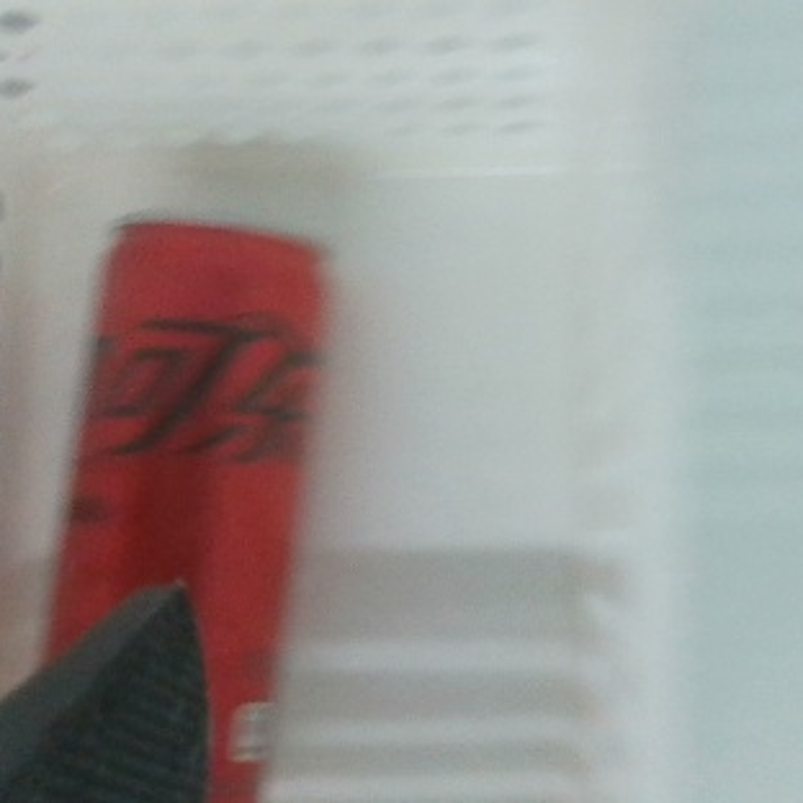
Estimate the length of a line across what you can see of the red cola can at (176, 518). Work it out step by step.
Real size ~ 4.7 cm
Opposite edges: (70, 504), (294, 534)
Size in pixels = sqrt((294 - 70)**2 + (534 - 504)**2) = 226 px
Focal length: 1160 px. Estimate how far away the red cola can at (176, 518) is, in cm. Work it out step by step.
Distance from the camera = focal length * real size / size in pixels = 1160 * 4.7 / 226 = 24.1 cm
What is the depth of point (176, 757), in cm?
10.9
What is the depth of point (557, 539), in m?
0.301
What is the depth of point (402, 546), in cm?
29.6
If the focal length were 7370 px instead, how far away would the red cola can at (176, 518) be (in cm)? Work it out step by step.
Distance from the camera = focal length * real size / size in pixels = 7370 * 4.7 / 226 = 153.3 cm
